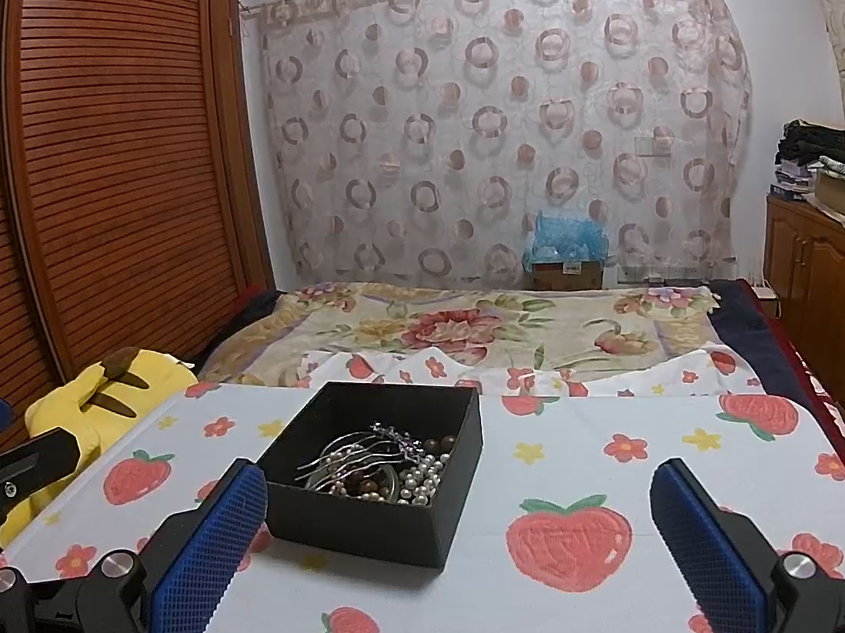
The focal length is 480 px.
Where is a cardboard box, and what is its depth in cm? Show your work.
Location: (544, 274)
Edge pixels: (530, 278), (603, 275)
Apparent size = √((603 - 530)² + (278 - 275)²) = 73 px
True size ≈ 31.2 cm
Distance from the camera = focal length × true size / apparent size = 480 × 31.2 / 73 = 205.2 cm
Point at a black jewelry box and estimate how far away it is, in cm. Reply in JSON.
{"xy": [412, 534], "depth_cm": 25.3}
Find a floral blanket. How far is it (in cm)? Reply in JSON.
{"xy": [586, 333], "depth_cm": 121.7}
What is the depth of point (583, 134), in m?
1.93
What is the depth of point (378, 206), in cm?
222.5
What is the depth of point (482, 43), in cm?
183.3
